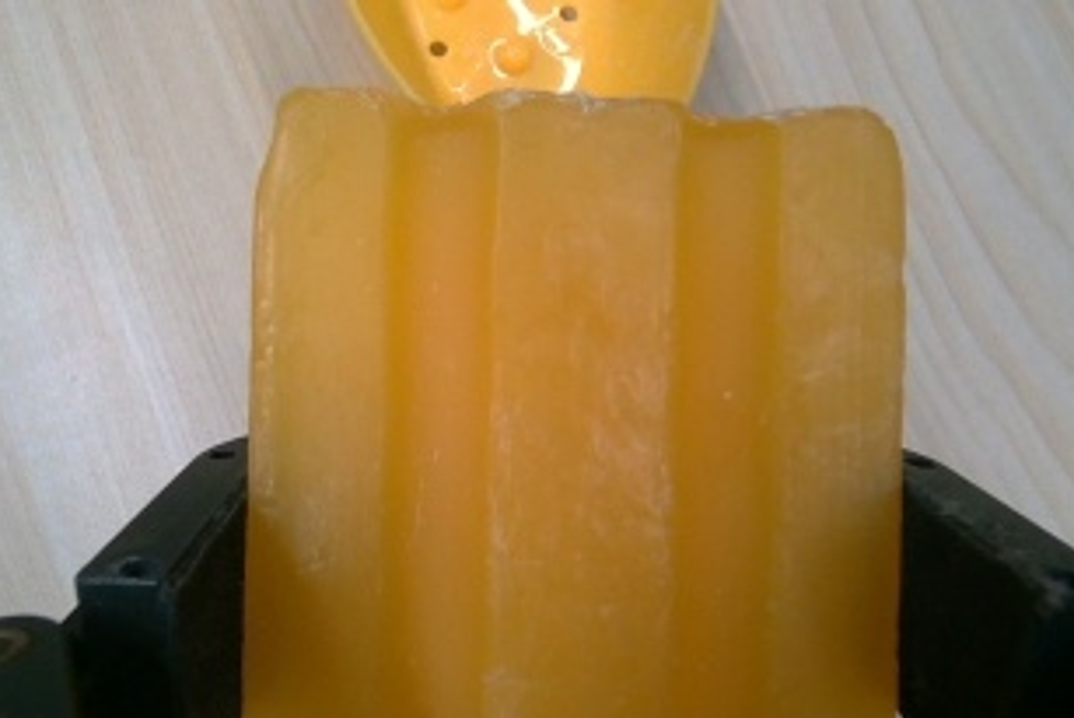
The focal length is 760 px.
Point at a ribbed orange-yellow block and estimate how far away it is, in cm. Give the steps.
Location: (571, 565)
Opposite edges: (252, 464), (896, 476)
Size in the image = √((896 − 252)² + (476 − 464)²) = 644 px
Real size ≈ 6.4 cm
Depth = focal length × real size / size in the image = 760 × 6.4 / 644 = 7.6 cm
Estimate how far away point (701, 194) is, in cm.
7.5
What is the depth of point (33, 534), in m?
0.181
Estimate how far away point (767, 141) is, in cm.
7.5
